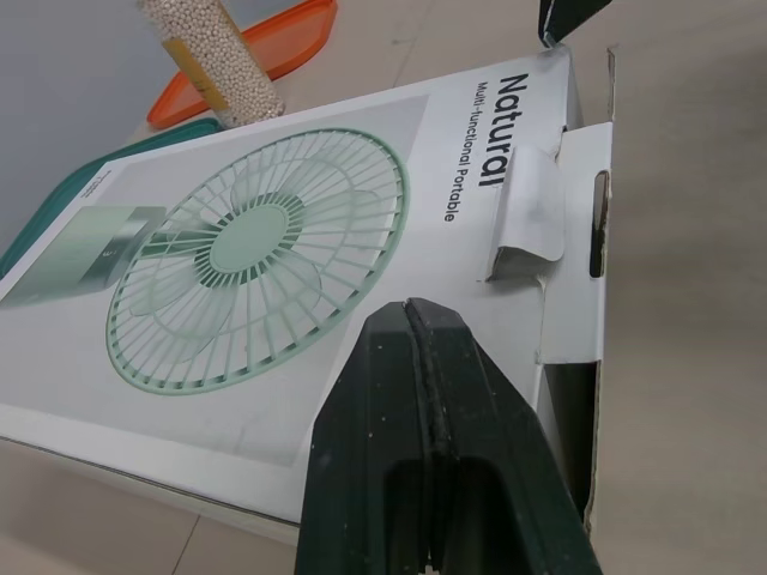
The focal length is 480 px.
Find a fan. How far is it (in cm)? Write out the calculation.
Pixel: (272, 250)
Endpoints: (116, 369), (397, 158)
Apparent size = sqrt((397 - 116)^2 + (369 - 158)^2) = 351 px
Real size: about 10.9 cm
Depth = focal length * real size / apparent size = 480 * 10.9 / 351 = 14.9 cm
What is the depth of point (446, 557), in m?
0.063
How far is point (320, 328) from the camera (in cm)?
11.9
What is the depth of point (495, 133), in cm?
14.2
